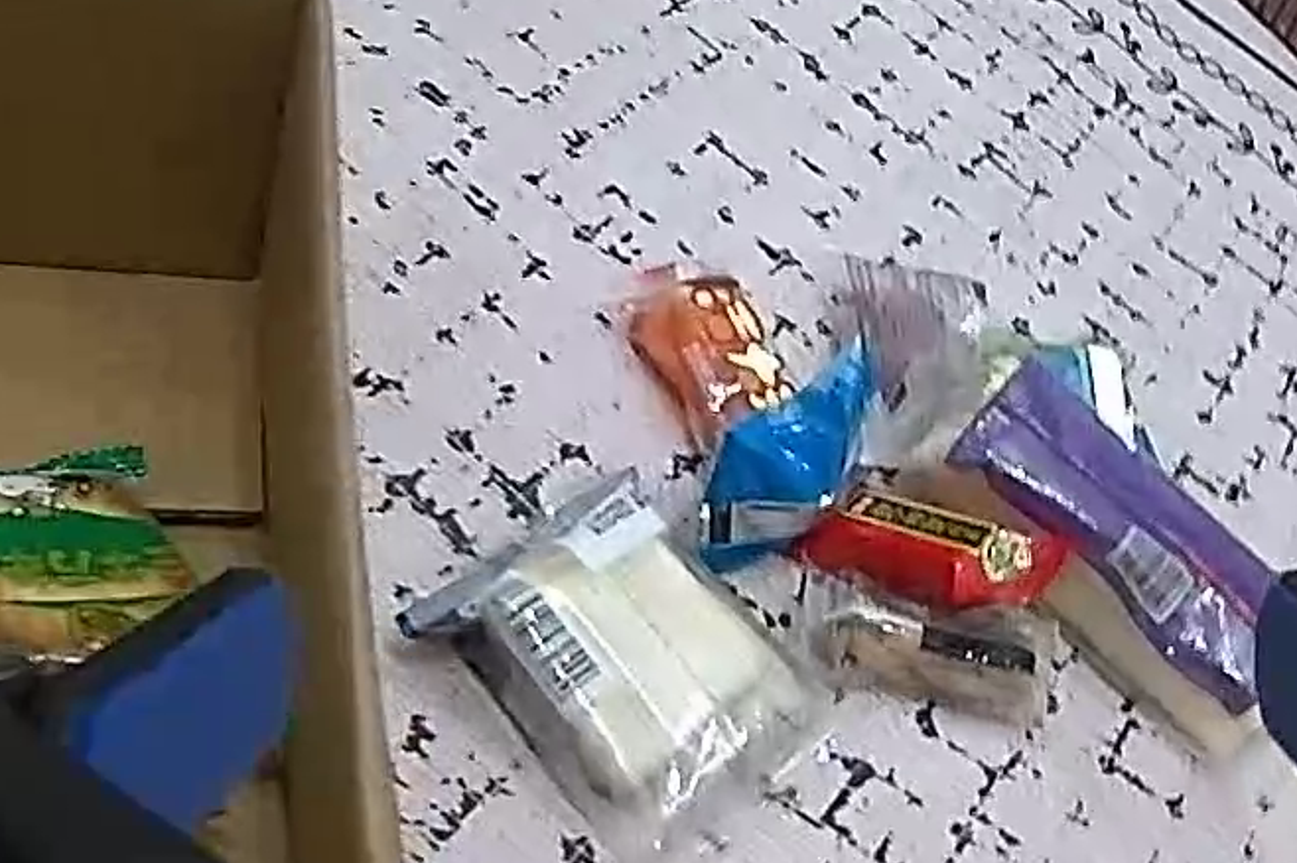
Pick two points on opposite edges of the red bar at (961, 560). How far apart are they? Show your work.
Physical span ≈ 5.5 cm
Edges: (818, 522), (1048, 584)
Span in the image = sqrt((1048 - 818)^2 + (584 - 522)^2) = 238 px
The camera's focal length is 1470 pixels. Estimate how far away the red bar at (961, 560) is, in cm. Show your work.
Distance = focal length * physical span / span in the image = 1470 * 5.5 / 238 = 34.0 cm
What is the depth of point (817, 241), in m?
0.415
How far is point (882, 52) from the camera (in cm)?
48.2
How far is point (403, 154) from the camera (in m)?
0.379
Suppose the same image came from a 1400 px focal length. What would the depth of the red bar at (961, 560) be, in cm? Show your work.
Distance = focal length * physical span / span in the image = 1400 * 5.5 / 238 = 32.4 cm
